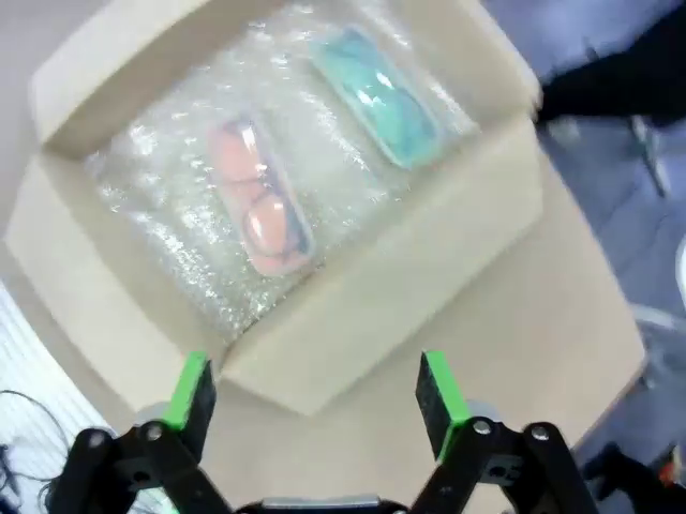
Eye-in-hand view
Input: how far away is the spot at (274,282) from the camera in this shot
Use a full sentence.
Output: The spot at (274,282) lies at roughly 36.9 cm from the camera.
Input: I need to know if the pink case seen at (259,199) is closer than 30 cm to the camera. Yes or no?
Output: No.
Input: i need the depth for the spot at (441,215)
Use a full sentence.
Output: Measured from the camera, the spot at (441,215) is 30.4 cm away.
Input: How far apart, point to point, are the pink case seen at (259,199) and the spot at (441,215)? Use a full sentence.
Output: The estimated distance from the spot at (441,215) to the pink case seen at (259,199) is 17.1 cm.
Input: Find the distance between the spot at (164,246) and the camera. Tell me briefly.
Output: The camera depth at the spot at (164,246) is 35.1 cm.
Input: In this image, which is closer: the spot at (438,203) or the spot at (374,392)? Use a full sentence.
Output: Between the spot at (438,203) and the spot at (374,392), the one more in the foreground is the spot at (438,203).
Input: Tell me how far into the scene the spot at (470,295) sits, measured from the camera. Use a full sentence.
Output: Relative to the camera, the spot at (470,295) sits at a depth of 40.7 cm.
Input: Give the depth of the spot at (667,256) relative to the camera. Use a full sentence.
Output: In this image, the depth of the spot at (667,256) is roughly 150.3 cm.
